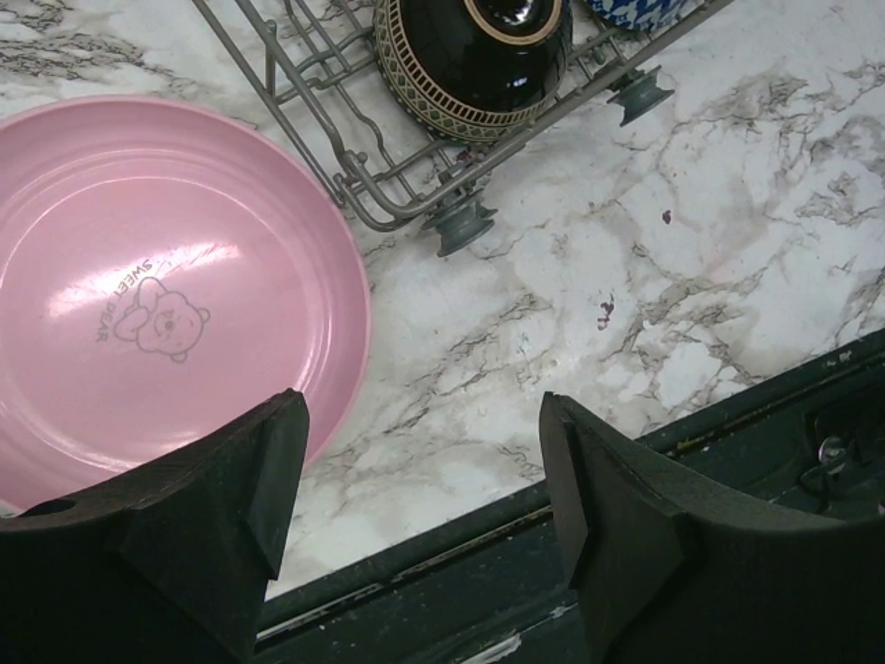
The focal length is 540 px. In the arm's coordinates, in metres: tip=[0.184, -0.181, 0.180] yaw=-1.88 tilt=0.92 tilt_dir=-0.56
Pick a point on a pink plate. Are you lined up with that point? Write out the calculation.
Pink plate: pixel (183, 275)
Where the gripper would land, going straight down: (351, 378)
Offset right in the picture ≈ -0.082 m
Offset up in the picture ≈ 0.052 m
Picture right, in the arm's axes = (cos(yaw), sin(yaw)) = (cos(-1.88), sin(-1.88)) = (-0.304, -0.953)
Picture up, in the arm's axes = (-sin(yaw), cos(yaw)) = (0.953, -0.304)
Move = offset right × picture right + offset up × picture up = -0.082 × (-0.304, -0.953) + 0.052 × (0.953, -0.304) = (0.074, 0.062) m
Target = tip + move = (0.184, -0.181) + (0.074, 0.062) = (0.258, -0.119) m
Length of the move = √(0.074² + 0.062²) = 0.097 m
Lined up (within 0.02 m)? 0.097 ≥ 0.02, so no
